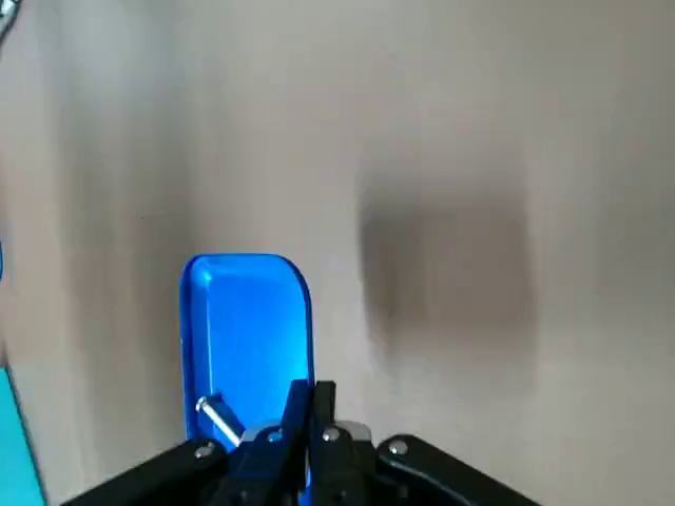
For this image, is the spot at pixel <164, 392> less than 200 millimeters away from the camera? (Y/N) N.
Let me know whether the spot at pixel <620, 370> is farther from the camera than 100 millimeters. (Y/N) Y.
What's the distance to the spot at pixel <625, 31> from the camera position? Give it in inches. 6.1 inches.
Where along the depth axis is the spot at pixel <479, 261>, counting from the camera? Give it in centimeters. 19.9 centimeters.
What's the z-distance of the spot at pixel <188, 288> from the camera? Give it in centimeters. 18.6 centimeters.
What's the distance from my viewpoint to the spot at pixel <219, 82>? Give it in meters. 0.300 meters.
